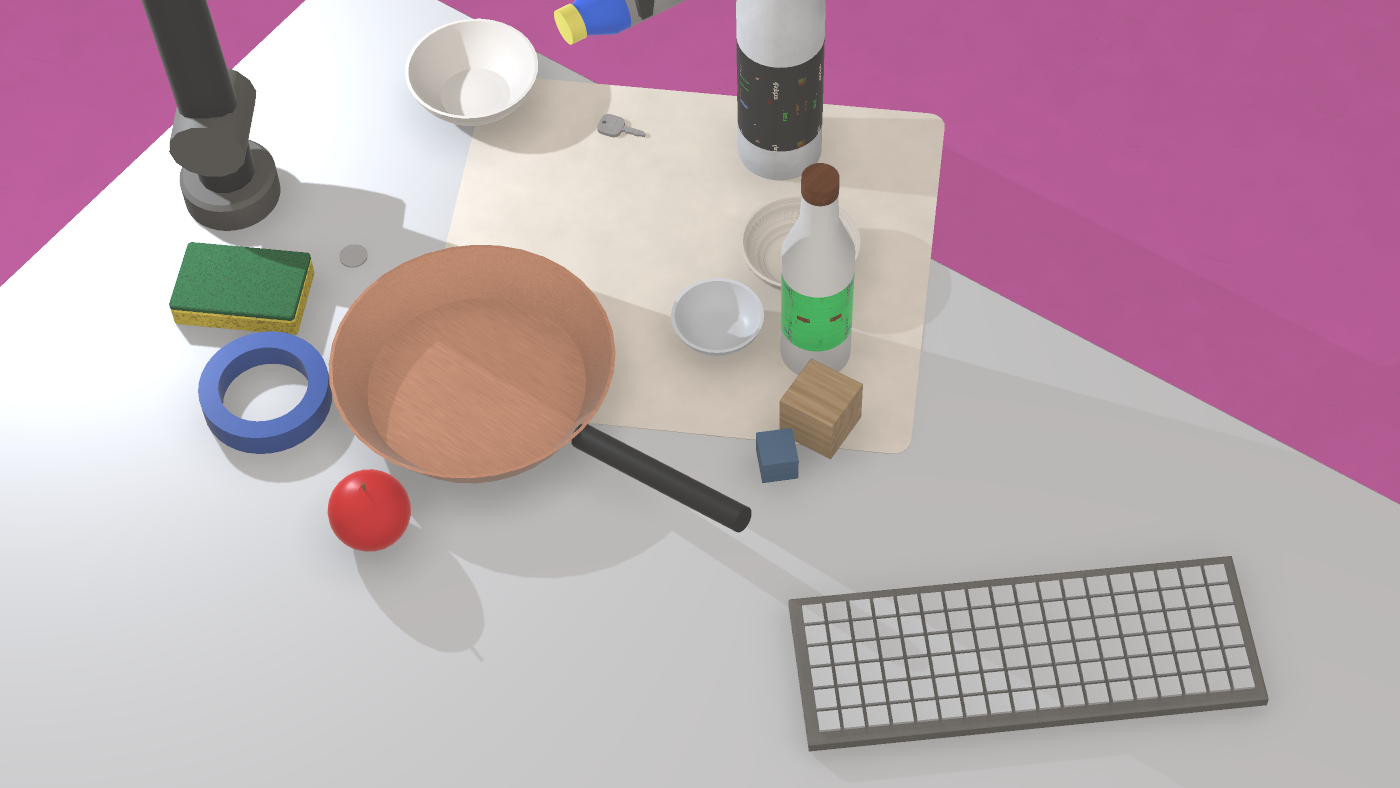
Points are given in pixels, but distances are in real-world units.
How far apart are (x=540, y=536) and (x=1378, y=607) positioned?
675mm

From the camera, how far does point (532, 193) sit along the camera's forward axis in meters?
2.270

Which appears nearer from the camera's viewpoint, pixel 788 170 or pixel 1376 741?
pixel 1376 741

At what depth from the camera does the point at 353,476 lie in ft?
6.672

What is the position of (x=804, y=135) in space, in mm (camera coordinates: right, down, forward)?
(92, -228, 2231)

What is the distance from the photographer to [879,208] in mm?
2252

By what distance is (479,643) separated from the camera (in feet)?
6.592

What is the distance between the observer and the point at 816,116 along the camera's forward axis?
2.226 meters

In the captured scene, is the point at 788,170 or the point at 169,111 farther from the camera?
the point at 169,111

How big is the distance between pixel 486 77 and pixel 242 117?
26.5 centimetres

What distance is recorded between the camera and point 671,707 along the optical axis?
197.3 cm

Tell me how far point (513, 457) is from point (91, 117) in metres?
1.422

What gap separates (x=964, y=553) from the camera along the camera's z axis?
2.047 metres

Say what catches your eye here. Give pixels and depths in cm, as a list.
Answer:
- bowl [717,316]: 218.2 cm
- coin [353,255]: 223.2 cm

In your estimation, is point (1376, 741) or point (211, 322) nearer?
point (1376, 741)

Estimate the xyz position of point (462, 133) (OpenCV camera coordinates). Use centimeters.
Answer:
(-21.7, -23.8, 231.3)

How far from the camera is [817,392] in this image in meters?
2.079

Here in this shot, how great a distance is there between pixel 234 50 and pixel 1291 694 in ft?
6.226
